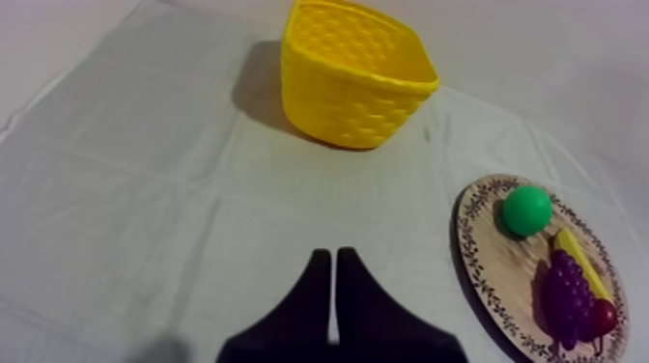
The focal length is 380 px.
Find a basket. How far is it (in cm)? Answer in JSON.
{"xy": [354, 75], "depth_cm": 36.9}
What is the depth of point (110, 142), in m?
0.357
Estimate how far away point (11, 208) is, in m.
0.262
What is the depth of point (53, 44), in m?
0.440
